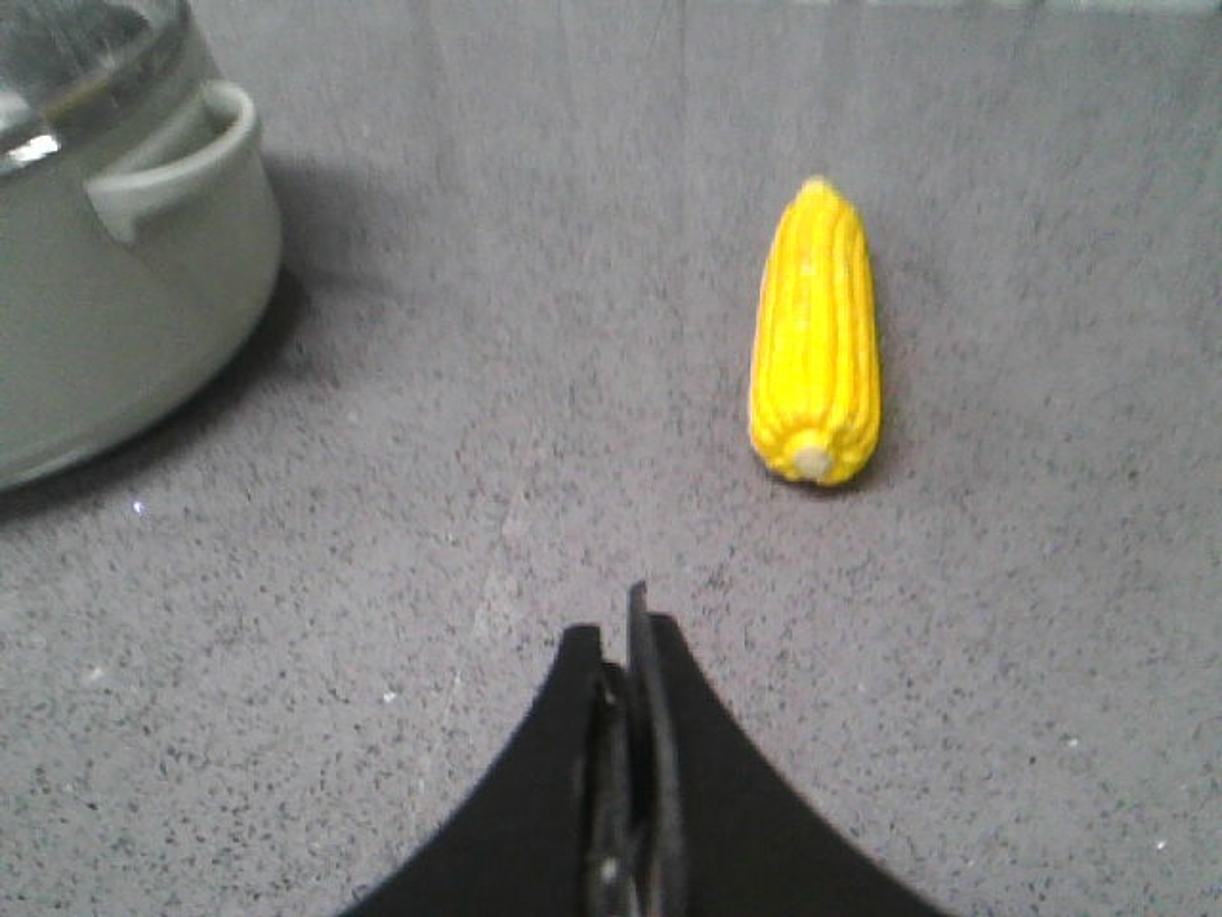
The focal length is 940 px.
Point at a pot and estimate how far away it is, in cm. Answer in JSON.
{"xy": [138, 209], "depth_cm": 32.0}
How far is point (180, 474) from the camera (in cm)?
39.0
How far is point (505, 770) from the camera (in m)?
0.081
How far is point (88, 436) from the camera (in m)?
0.363
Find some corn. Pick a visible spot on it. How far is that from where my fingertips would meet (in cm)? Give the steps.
Where the fingertips would meet: pixel (629, 694), depth: about 11.7 cm
Corn: pixel (816, 400), depth: about 34.0 cm
Forward = object depth - fingertip depth = 34.0 - 11.7 = 22.3 cm
Right of the fingertips: about 7.3 cm
Down from the fingertips: about -4.5 cm
Straight-line distance = sqrt(forward^2 + right^2 + down^2) = sqrt(22.3^2 + 7.3^2 + (-4.5)^2) = 23.9 cm
